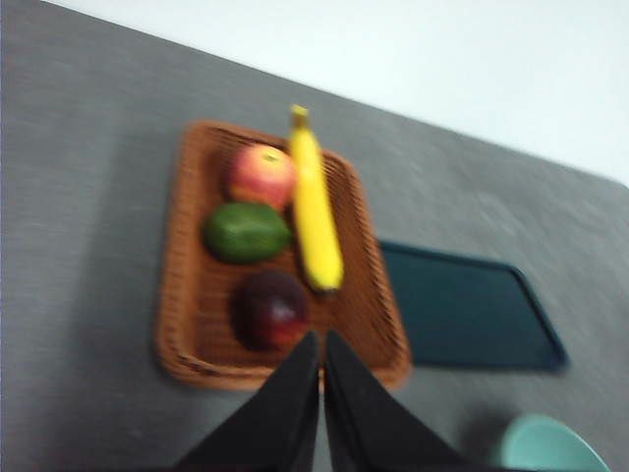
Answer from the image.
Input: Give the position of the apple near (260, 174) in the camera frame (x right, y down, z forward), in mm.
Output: (-58, -59, 423)
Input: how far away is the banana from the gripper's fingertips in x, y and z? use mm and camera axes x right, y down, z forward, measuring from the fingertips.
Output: (-1, -8, 292)
